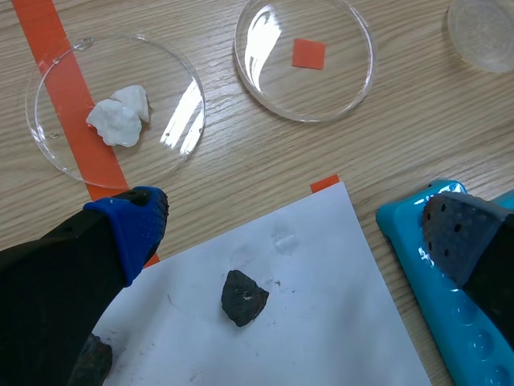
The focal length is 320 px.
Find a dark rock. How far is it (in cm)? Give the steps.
Pixel: (242, 297)
Endpoints: (224, 286), (259, 314)
Apparent size = √((259 − 224)² + (314 − 286)²) = 45 px
True size ≈ 2.4 cm
Depth = focal length × true size / apparent size = 320 × 2.4 / 45 = 17.1 cm
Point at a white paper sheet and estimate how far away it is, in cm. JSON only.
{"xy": [321, 338], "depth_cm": 18.5}
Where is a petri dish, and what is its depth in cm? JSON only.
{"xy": [48, 121], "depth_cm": 17.6}
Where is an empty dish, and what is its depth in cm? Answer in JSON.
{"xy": [353, 80], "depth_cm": 21.5}
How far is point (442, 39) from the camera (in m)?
0.23
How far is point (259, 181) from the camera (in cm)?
19.3
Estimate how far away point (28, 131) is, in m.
0.17
